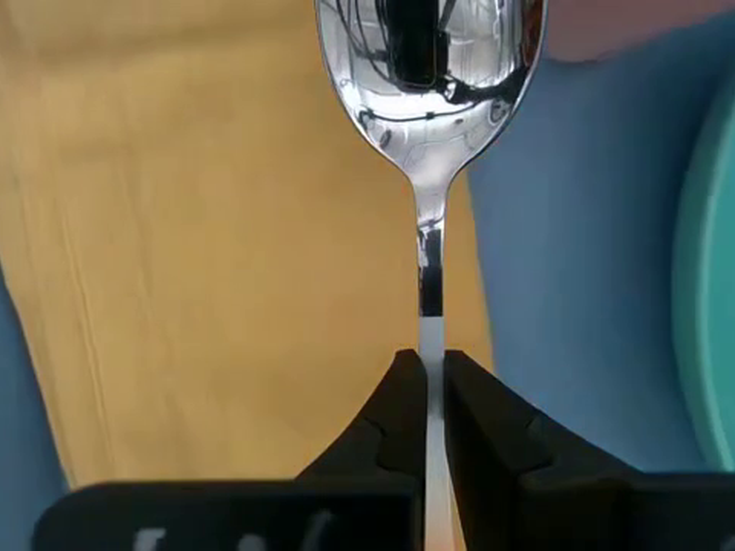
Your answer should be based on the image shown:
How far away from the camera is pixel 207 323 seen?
0.147 m

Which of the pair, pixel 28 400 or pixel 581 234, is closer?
pixel 28 400

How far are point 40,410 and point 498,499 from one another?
0.456ft

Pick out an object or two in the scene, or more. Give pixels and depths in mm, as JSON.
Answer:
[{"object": "spoon", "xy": [423, 92], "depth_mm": 96}]

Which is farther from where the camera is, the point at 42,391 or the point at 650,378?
the point at 650,378

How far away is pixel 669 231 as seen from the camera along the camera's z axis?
0.163 meters

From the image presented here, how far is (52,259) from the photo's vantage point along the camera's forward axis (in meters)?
0.142

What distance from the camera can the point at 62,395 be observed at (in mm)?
145

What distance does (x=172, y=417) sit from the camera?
0.487ft

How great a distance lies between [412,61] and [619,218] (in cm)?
10.8

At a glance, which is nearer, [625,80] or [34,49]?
[34,49]

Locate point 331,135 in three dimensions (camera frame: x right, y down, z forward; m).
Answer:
(-0.010, -0.041, 0.146)

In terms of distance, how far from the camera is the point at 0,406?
13.9cm

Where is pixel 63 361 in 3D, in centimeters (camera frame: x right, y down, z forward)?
(-8.8, 2.5, 14.4)

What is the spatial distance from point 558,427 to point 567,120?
0.121m

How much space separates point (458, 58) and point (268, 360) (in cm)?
9.9

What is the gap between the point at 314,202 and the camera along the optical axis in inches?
5.80

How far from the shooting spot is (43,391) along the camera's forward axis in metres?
0.144
